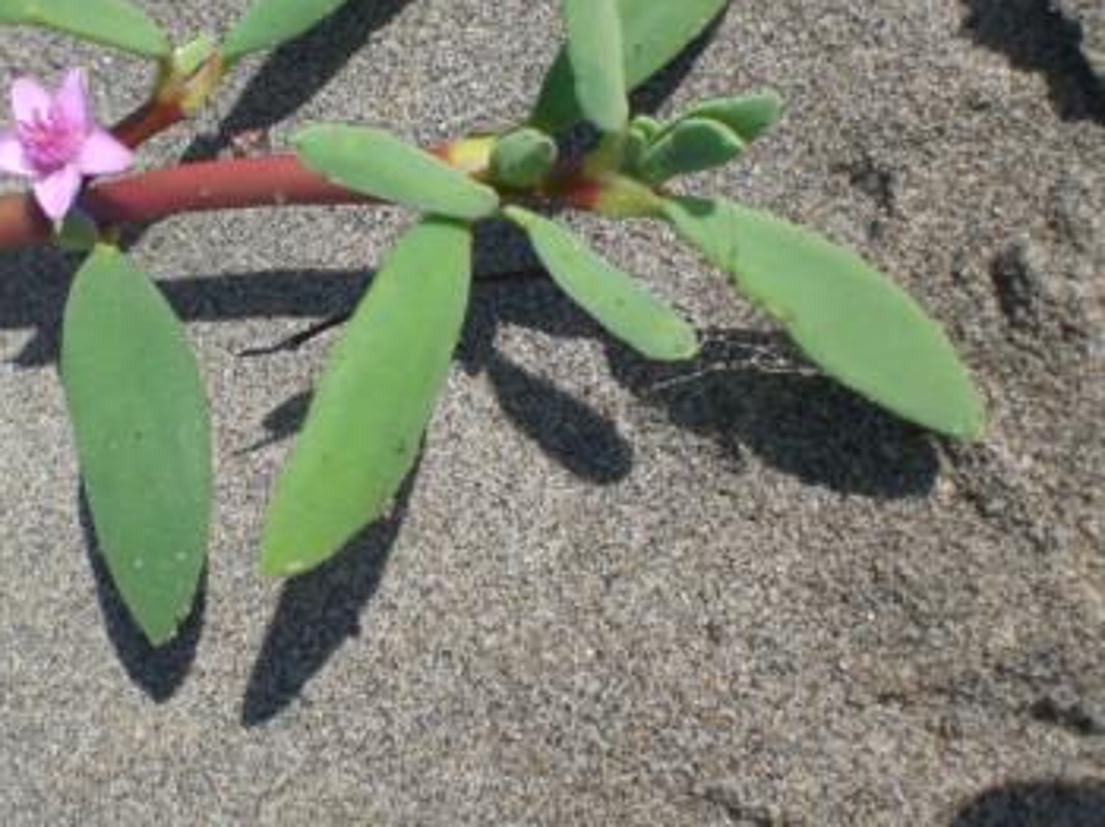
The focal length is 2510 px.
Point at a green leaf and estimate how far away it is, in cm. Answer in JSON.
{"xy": [140, 437], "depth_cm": 24.1}
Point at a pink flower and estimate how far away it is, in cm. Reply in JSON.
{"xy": [55, 143], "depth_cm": 24.5}
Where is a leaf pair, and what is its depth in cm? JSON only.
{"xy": [257, 23], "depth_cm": 25.2}
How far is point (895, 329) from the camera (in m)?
0.23
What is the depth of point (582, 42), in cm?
22.7
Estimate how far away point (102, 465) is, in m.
0.24
